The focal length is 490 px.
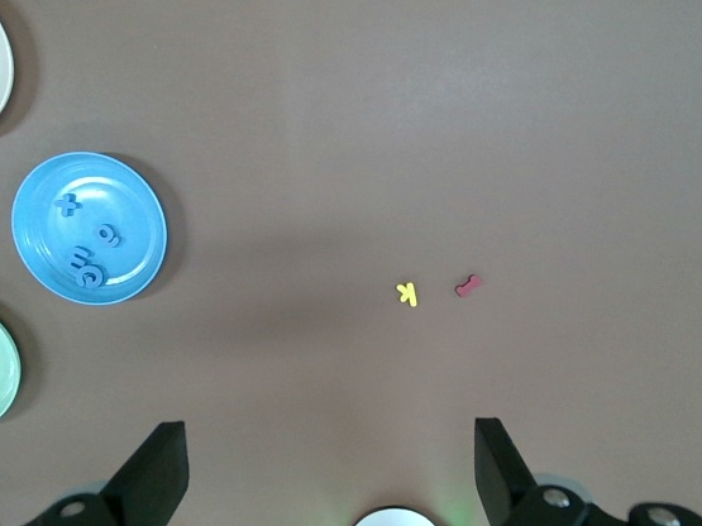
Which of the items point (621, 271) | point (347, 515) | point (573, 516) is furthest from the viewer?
point (347, 515)

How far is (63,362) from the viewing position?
27.63 inches

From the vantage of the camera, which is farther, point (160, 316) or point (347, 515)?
point (347, 515)

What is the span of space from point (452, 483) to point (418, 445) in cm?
8.3

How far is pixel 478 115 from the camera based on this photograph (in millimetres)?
605

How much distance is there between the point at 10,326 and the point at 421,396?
58.4 cm

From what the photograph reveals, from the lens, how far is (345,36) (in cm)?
58.9

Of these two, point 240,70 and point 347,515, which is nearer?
point 240,70

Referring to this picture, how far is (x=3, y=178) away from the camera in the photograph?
2.111 feet

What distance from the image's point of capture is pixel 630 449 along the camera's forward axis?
2.319ft

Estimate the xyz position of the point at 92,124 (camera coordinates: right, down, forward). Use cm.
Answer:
(-32.9, -17.7, 62.3)

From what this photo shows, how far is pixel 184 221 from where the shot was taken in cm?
64.9

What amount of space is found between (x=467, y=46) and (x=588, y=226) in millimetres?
281

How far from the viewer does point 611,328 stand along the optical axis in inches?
26.15

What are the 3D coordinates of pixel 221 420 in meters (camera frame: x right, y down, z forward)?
(-0.186, 0.227, 0.715)

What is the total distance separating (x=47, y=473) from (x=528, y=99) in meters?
0.865

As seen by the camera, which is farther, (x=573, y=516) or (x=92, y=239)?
(x=92, y=239)

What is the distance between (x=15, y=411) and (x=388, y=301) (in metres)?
0.566

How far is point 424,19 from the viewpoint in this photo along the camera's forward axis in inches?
22.89

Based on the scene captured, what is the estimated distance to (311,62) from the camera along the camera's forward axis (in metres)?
0.597

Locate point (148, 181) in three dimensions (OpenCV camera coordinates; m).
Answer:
(-0.263, -0.106, 0.638)

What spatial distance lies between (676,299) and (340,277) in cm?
45.7

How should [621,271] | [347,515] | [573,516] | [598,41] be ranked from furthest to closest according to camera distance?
[347,515], [621,271], [598,41], [573,516]
